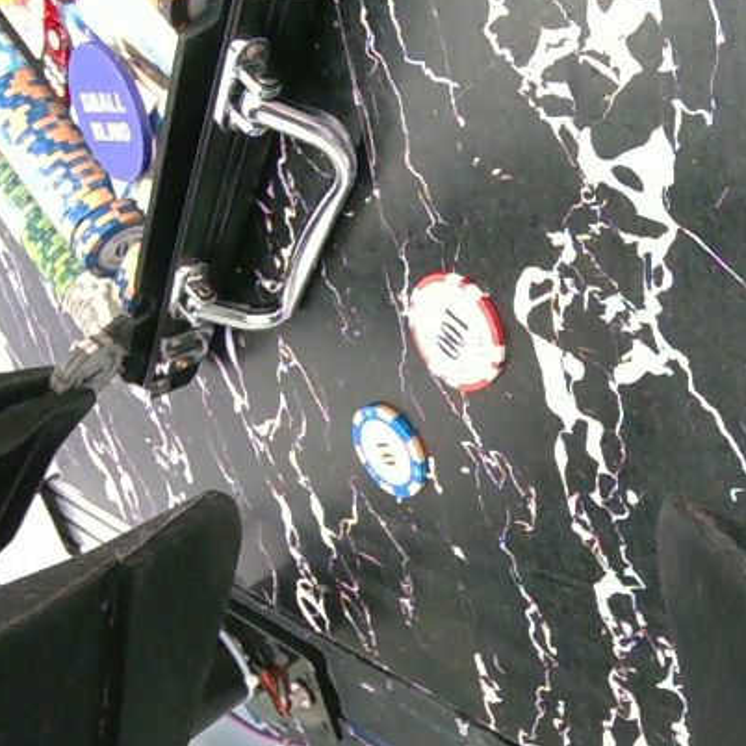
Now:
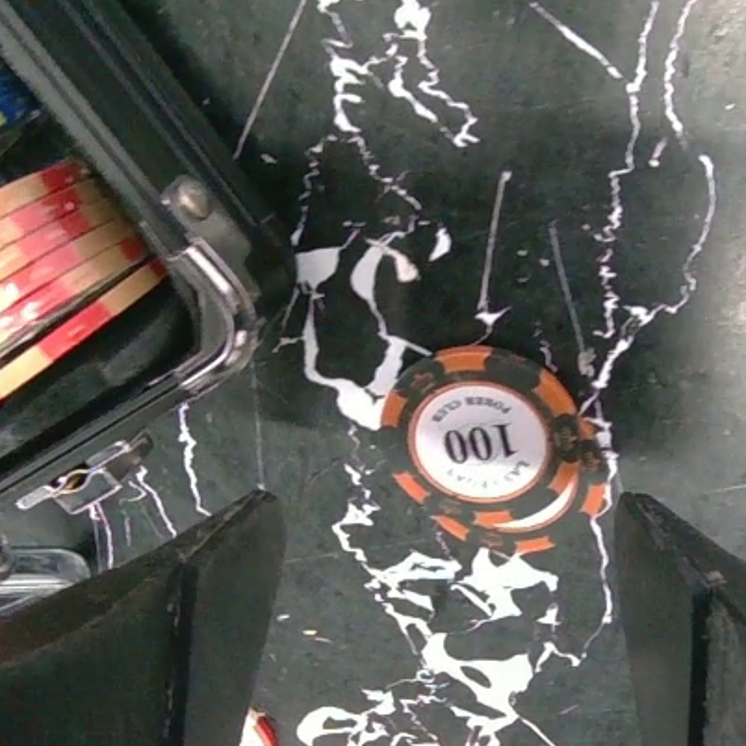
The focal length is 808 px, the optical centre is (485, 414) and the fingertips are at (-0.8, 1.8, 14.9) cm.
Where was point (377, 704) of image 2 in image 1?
[561, 250]
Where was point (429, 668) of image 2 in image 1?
[589, 182]
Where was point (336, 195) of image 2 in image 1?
out of view
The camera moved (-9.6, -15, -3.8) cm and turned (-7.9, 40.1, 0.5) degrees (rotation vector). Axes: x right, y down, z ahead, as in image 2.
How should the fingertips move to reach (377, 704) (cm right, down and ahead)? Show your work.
Same point in image 1: (561, 250)
Lens distortion: small
Without the rotation = (561, 250) rotated by (7.9, -40.1, -0.5) degrees = (-90, 77)
Disparity in y = 77 - 704 = -627 px
Pixels from centre = 77 - 414 = -337 px
Depth = (focal length × move down - pixels from centre × move ahead) / disparity = (808 × (-15) - (-337) × (-3.8)) / (-627) = (-12120 - 1280.6) / (-627) = -13400.6 / (-627) = 21.4 cm
Right of the camera = (x - centre x) × depth / focal length = (377 - 485) × 21.4 / 808 = -2.9 cm
Down from the camera = (y - centre y) × depth / focal length = (704 - 414) × 21.4 / 808 = 7.7 cm
From the fingertips = (right, down, depth) - fingertips = (-2.9, 7.7, 21.4) - (-0.8, 1.8, 14.9) = (-2.1, 5.9, 6.5) cm
Between the fingers? no
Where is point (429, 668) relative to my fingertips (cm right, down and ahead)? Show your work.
Same point in image 1: (589, 182)
Lens distortion: small
Without the rotation = (589, 182) rotated by (7.9, -40.1, -0.5) degrees = (-52, -4)
Disparity in y = -4 - 668 = -672 px
Pixels from centre = -4 - 414 = -418 px
Depth = (focal length × move down - pixels from centre × move ahead) / disparity = (808 × (-15) - (-418) × (-3.8)) / (-672) = (-12120 - 1588.4) / (-672) = -13708.4 / (-672) = 20.4 cm
Right of the camera = (x - centre x) × depth / focal length = (429 - 485) × 20.4 / 808 = -1.4 cm
Down from the camera = (y - centre y) × depth / focal length = (668 - 414) × 20.4 / 808 = 6.4 cm
From the fingertips = (right, down, depth) - fingertips = (-1.4, 6.4, 20.4) - (-0.8, 1.8, 14.9) = (-0.6, 4.6, 5.5) cm
Between the fingers? no
